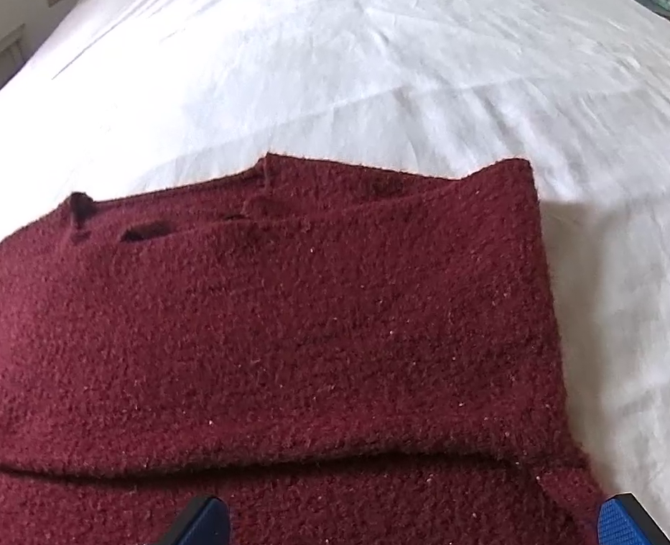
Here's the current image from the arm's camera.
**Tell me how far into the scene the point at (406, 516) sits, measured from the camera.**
Looks like 16.0 cm.

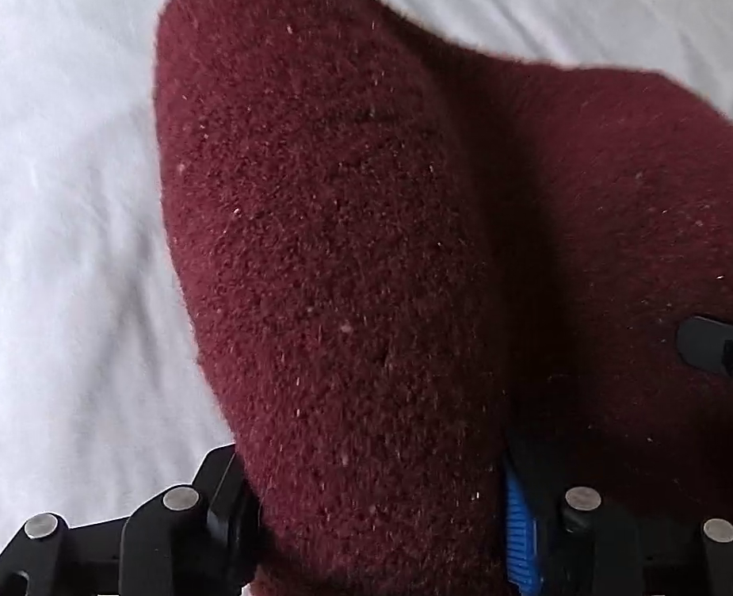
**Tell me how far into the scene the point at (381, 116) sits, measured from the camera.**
Looks like 9.9 cm.

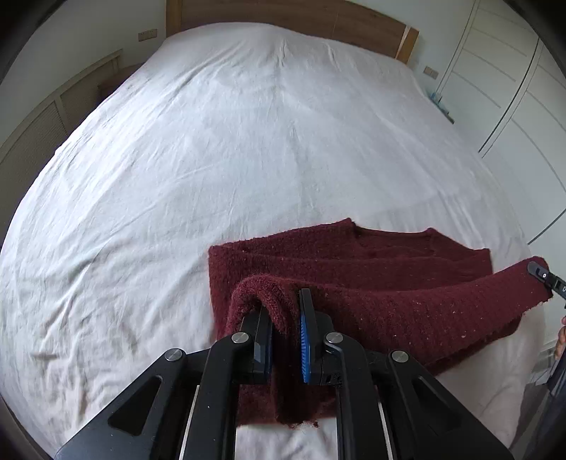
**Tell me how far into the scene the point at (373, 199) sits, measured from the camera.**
Looks like 39.6 cm.

